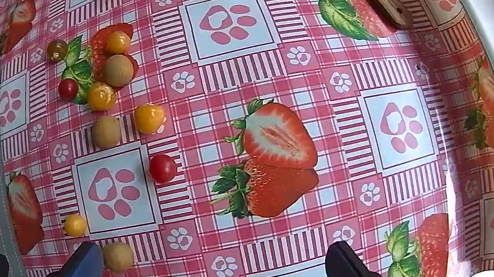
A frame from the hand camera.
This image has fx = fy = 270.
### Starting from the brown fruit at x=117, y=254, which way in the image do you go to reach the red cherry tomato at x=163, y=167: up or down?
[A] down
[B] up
[B]

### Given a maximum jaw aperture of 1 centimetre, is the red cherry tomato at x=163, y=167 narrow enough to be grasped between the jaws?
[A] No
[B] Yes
[A]

